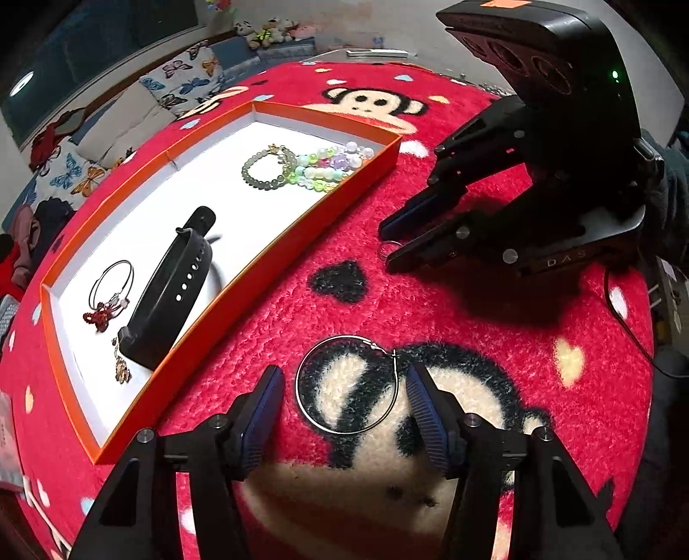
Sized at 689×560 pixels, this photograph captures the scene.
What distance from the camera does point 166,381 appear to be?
0.103 m

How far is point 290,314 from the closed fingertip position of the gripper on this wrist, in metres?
0.040

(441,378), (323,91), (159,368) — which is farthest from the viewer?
(323,91)

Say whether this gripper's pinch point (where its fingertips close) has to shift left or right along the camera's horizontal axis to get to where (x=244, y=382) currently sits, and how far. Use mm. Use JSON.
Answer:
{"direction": "left", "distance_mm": 51}

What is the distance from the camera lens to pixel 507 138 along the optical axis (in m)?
0.110

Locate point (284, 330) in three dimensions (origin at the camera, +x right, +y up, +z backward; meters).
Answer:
(-0.032, -0.016, -0.136)

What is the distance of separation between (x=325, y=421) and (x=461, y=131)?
187 mm

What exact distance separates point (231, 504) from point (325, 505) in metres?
0.069

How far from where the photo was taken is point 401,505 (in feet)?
0.309

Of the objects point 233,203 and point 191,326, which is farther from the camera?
point 233,203

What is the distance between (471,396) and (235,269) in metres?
0.153

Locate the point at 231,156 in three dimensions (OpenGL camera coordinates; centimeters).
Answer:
(-11.1, 13.9, -21.3)

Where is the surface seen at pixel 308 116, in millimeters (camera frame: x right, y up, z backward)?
(-36, 178, -211)

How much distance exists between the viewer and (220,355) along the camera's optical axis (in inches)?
5.11

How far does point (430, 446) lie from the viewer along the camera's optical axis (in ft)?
0.266

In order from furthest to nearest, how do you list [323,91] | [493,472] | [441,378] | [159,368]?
[323,91] → [441,378] → [159,368] → [493,472]

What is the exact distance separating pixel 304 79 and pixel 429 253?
1.332 ft

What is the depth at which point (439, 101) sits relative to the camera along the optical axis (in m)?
0.273

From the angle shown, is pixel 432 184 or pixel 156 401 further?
pixel 432 184

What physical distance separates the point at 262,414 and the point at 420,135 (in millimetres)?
277

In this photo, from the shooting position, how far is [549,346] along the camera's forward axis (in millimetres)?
125

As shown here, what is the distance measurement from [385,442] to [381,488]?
0.077 feet

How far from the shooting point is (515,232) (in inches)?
3.83

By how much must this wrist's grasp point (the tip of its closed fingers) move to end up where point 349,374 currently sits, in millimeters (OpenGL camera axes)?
(3, -1, 6)

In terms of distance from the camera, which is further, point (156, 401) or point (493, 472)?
point (156, 401)

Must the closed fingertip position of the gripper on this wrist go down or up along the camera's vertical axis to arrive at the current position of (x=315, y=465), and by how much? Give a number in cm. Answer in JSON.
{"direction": "down", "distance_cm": 4.1}

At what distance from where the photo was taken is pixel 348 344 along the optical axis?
0.433ft
